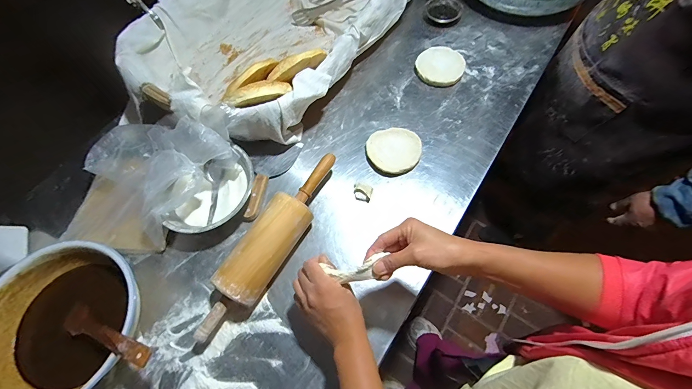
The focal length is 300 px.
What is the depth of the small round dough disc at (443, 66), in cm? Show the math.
Edge pixels: (414, 66), (466, 66)
Real size ≈ 12.1 cm
Apparent size = 466 - 414 = 52 px
Distance from the camera = focal length × real size / apparent size = 300 × 12.1 / 52 = 69.8 cm
